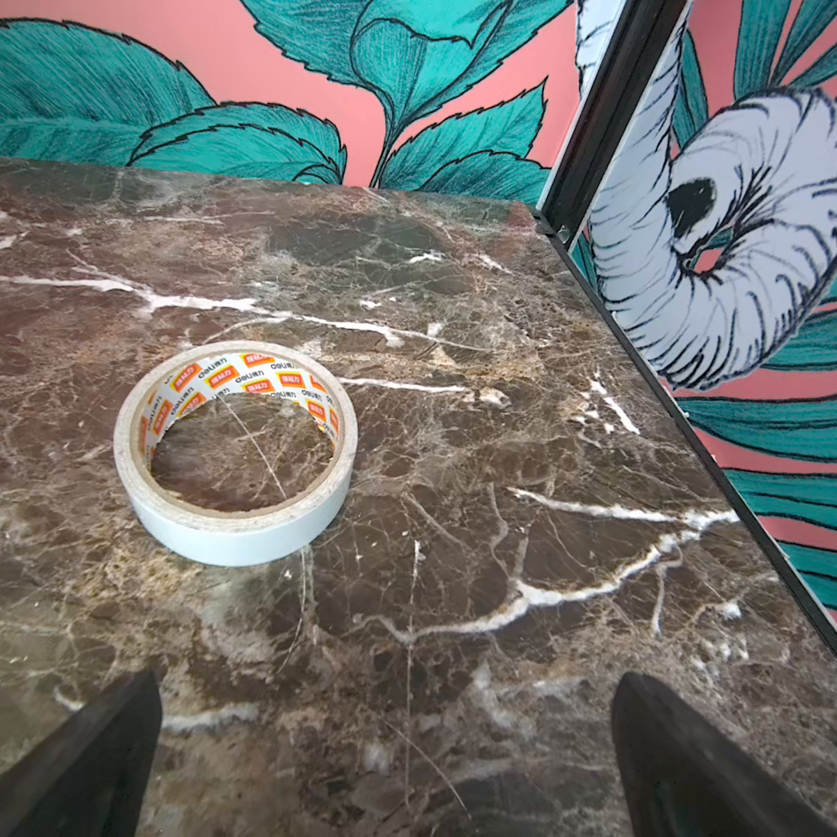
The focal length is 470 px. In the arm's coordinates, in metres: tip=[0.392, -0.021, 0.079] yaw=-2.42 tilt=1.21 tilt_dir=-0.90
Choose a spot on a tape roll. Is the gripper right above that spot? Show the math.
Tape roll: at (227, 538)
Going straight down, the gripper lands at: (345, 766)
Error right in the picture ≈ -0.045 m
Error up in the picture ≈ 0.055 m
Picture right, in the arm's axes = (cos(yaw), sin(yaw)) = (cos(-2.42), sin(-2.42)) = (-0.751, -0.661)
Picture up, in the arm's axes = (-sin(yaw), cos(yaw)) = (0.661, -0.751)
Move = error right * picture right + error up * picture up = -0.045 * (-0.751, -0.661) + 0.055 * (0.661, -0.751) = (0.070, -0.012) m
Goal = tip + move = (0.392, -0.021) + (0.070, -0.012) = (0.462, -0.033) m
Length of the move = sqrt(0.070^2 + (-0.012)^2) = 0.071 m
Lined up (within 0.02 m)? 0.071 >= 0.02, so no
